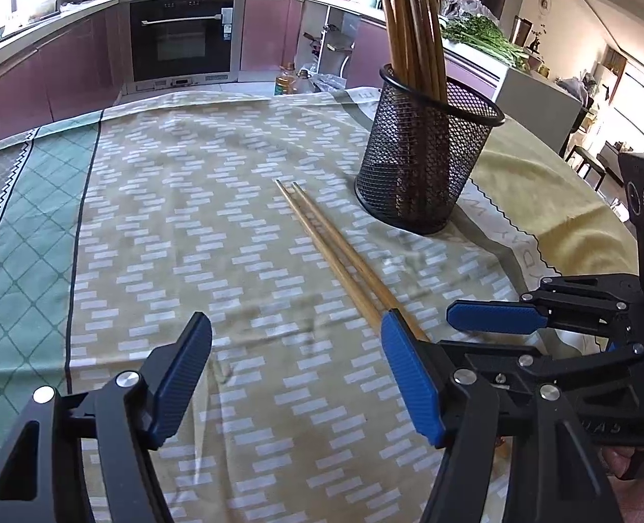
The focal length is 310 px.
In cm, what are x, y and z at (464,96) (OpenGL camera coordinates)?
(11.3, 12.4, -20.1)

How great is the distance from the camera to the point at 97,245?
16.0 centimetres

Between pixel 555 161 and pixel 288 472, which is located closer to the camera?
pixel 288 472

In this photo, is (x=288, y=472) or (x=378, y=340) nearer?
(x=288, y=472)

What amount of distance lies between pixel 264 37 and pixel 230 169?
7.707ft

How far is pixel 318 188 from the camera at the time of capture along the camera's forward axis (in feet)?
0.758

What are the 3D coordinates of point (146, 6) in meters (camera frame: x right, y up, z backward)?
(-1.162, 1.710, -1.333)

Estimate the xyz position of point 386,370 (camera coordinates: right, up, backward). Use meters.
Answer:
(0.033, -0.056, -0.152)

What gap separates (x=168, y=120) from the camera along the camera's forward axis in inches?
10.00

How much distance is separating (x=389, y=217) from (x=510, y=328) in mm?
114

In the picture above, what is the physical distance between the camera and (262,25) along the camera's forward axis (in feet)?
5.940

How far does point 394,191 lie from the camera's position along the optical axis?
20.7 centimetres

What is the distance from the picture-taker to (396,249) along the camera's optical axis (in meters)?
0.208

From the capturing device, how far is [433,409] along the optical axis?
0.073 metres

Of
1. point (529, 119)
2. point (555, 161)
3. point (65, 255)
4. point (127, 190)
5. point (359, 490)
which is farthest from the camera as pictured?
point (529, 119)

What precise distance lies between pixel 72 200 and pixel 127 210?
2.12 inches

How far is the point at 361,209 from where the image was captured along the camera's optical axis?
0.223m

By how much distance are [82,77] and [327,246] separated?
154.4 centimetres

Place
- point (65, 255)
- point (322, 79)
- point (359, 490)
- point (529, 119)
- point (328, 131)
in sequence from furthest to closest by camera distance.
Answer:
point (322, 79)
point (529, 119)
point (328, 131)
point (65, 255)
point (359, 490)

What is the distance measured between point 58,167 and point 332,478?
303 mm

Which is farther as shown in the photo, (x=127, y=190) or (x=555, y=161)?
(x=555, y=161)

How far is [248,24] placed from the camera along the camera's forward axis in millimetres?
1768

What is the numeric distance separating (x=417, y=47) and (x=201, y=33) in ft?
7.532
